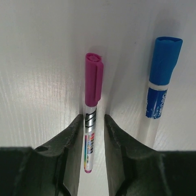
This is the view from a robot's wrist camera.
Of point <139, 127> and the magenta cap near <93, 79>, which is a longer way from the camera?
Answer: point <139, 127>
Of point <163, 145> and point <78, 116>, which is a longer way from the camera?
Answer: point <163, 145>
Of point <36, 116> and point <169, 41>, which is a longer way from the camera?
Answer: point <36, 116>
